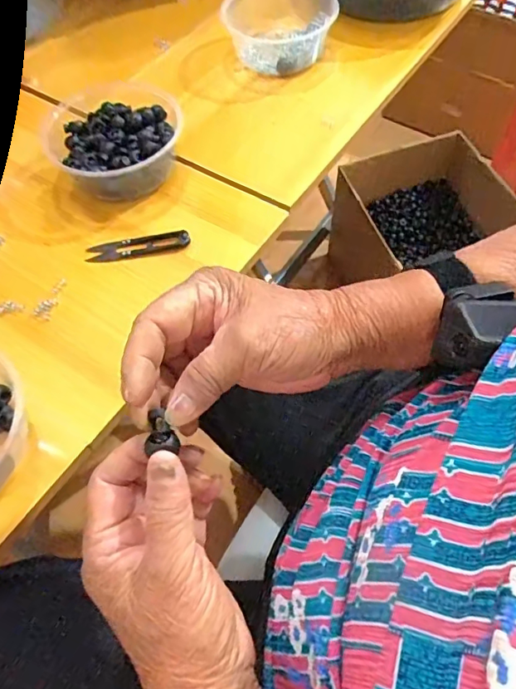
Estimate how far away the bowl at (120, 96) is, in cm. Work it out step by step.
Opposite edges: (42, 135), (179, 135)
True size ≈ 14.5 cm
Size in the image = 179 - 42 = 137 px
Focal length ≈ 500 px
Distance = focal length × true size / size in the image = 500 × 14.5 / 137 = 52.9 cm
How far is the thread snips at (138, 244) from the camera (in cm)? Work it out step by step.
Opposite edges: (87, 257), (190, 238)
True size ≈ 10.3 cm
Size in the image = √((190 - 87)² + (257 - 238)²) = 105 px
Distance = focal length × true size / size in the image = 500 × 10.3 / 105 = 49.0 cm
